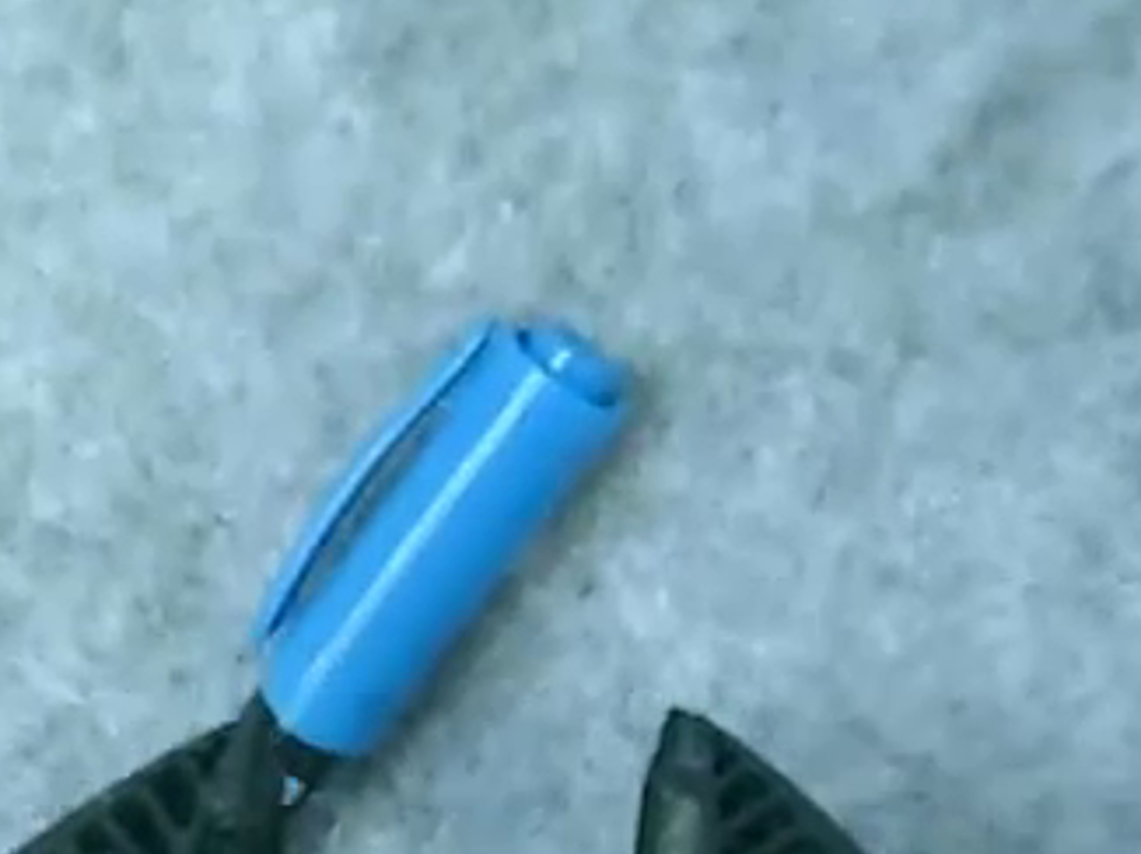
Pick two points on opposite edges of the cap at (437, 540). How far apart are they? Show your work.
Physical size ≈ 1.6 cm
Endpoints: (349, 471), (498, 587)
Size in the image = √((498 - 349)² + (587 - 471)²) = 189 px
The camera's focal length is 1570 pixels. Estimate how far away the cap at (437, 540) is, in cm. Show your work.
Depth = focal length · physical size / size in the image = 1570 · 1.6 / 189 = 13.3 cm
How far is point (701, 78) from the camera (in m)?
0.125
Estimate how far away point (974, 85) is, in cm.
12.2
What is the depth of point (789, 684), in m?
0.140
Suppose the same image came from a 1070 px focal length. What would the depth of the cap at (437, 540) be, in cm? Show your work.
Depth = focal length · physical size / size in the image = 1070 · 1.6 / 189 = 9.1 cm
